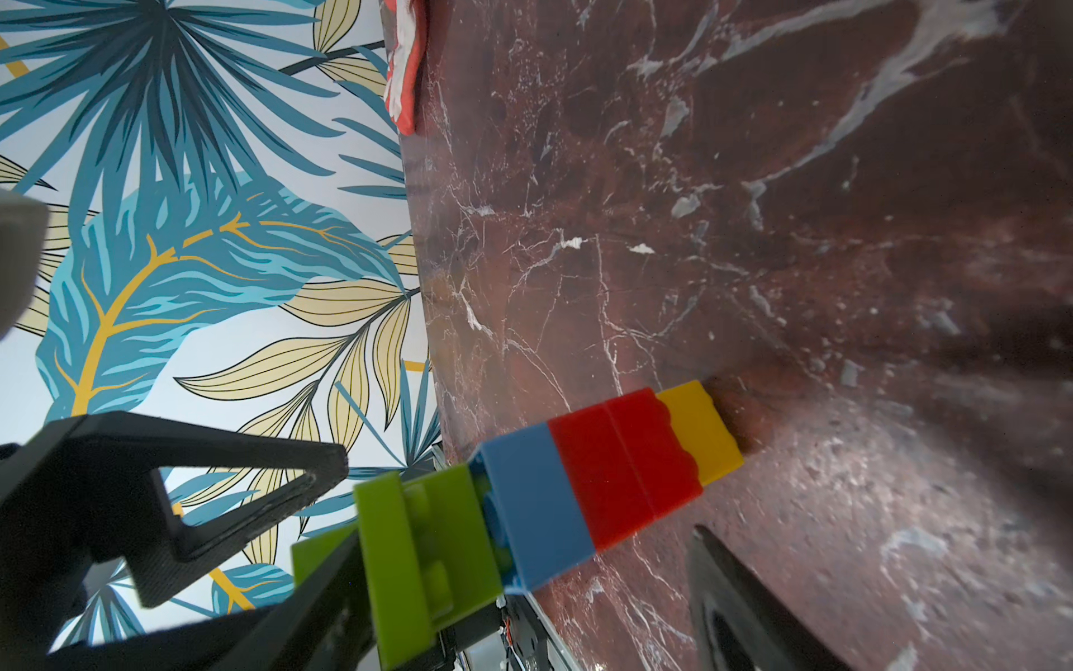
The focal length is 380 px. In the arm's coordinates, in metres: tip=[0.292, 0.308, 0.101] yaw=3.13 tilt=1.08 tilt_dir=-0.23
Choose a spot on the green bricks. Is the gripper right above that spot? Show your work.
Green bricks: pixel (425, 540)
Where the gripper would land: (718, 461)
Gap right in the picture ≈ -0.003 m
Gap up in the picture ≈ 0.009 m, ignoring height (the point only appears below the landing spot because of the viewpoint)
Picture right, in the arm's axes = (cos(yaw), sin(yaw)) = (cos(3.13), sin(3.13)) = (-1.000, 0.012)
Picture up, in the arm's axes = (-sin(yaw), cos(yaw)) = (-0.012, -1.000)
Move = gap right × picture right + gap up × picture up = -0.003 × (-1.000, 0.012) + 0.009 × (-0.012, -1.000) = (0.003, -0.009) m
Goal = tip + move = (0.292, 0.308) + (0.003, -0.009) = (0.295, 0.299) m
Distance to move = √(0.003² + (-0.009)²) = 0.009 m
Lined up (within 0.02 m)? 0.009 < 0.02, so yes
